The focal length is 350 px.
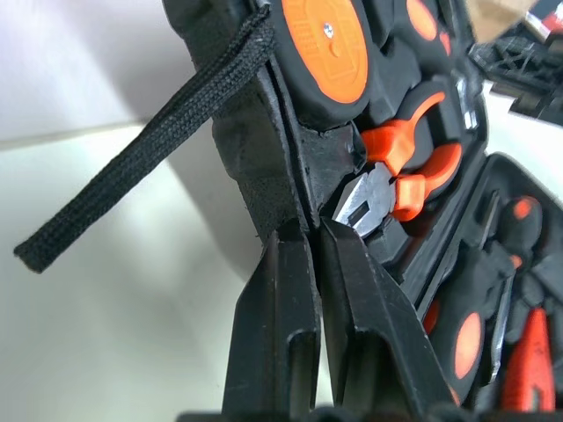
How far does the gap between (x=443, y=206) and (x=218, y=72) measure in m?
0.133

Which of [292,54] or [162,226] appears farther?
[162,226]

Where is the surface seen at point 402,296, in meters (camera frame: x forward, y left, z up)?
(0.068, -0.024, -0.016)

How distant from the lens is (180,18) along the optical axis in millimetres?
86

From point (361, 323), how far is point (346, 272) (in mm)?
12

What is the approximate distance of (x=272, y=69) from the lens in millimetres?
86

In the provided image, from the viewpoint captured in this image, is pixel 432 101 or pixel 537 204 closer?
pixel 432 101

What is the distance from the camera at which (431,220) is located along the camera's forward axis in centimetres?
15.7

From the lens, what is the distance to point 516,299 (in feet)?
0.606

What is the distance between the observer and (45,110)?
5.18 inches

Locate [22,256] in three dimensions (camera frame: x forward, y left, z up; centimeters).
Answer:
(6.4, 4.9, -0.8)

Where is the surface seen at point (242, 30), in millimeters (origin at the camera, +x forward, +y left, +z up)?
(79, 9, 42)

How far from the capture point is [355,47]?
115 millimetres

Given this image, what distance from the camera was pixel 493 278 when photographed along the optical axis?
0.170m

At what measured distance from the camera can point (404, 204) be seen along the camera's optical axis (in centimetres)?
14.2

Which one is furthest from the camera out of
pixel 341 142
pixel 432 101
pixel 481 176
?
pixel 481 176

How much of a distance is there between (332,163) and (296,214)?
3.1cm

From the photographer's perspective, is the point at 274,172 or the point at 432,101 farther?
the point at 432,101

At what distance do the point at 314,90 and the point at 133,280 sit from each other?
0.272ft

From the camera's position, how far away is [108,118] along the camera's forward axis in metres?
0.141

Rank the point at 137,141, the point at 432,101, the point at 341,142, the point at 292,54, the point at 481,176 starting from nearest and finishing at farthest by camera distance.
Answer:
the point at 137,141 → the point at 292,54 → the point at 341,142 → the point at 432,101 → the point at 481,176

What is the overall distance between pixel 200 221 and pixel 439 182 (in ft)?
0.379

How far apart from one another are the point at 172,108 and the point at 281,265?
0.128 feet
